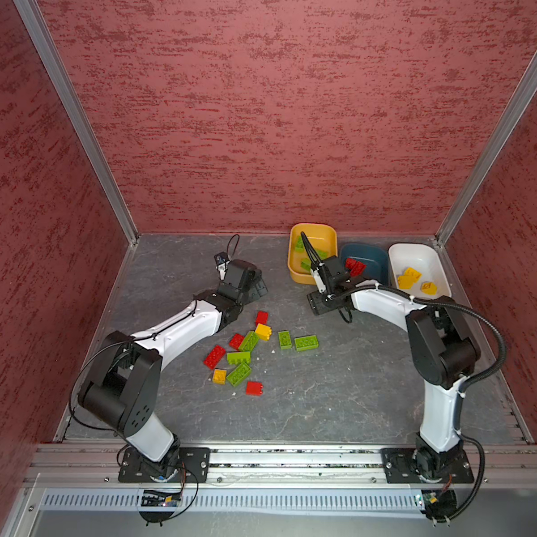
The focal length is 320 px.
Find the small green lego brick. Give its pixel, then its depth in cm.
(285, 338), 94.7 cm
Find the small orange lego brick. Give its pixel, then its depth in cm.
(219, 377), 88.3 cm
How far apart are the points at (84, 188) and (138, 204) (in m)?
0.22
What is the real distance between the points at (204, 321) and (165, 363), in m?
0.11
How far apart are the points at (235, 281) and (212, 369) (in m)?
0.33
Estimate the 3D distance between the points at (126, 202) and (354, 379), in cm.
96.4
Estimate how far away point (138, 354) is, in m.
0.49
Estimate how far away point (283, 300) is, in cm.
105.3
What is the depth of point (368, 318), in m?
1.02
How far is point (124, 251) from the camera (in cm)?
123.7
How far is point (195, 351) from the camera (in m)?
0.94
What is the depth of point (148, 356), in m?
0.46
